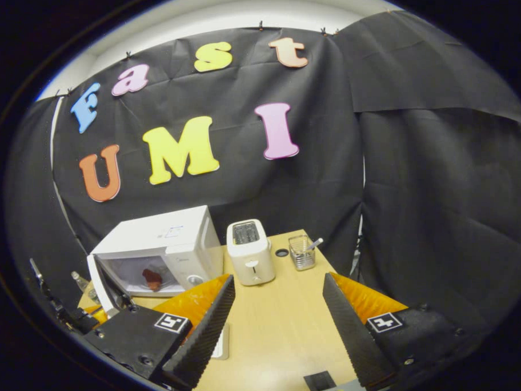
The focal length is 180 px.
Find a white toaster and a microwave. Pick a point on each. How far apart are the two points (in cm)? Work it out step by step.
White toaster: pixel (249, 243), depth ≈ 53.8 cm
Microwave: pixel (165, 243), depth ≈ 40.8 cm
Gap in the image plane ≈ 21.0 cm
Depth gap = 53.8 - 40.8 = 13.0 cm
Total distance = sqrt(gap in the image plane^2 + depth gap^2) = sqrt(21.0^2 + 13.0^2) = 24.7 cm
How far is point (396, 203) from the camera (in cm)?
75.7
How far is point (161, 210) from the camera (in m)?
0.81
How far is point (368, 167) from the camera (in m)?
0.89
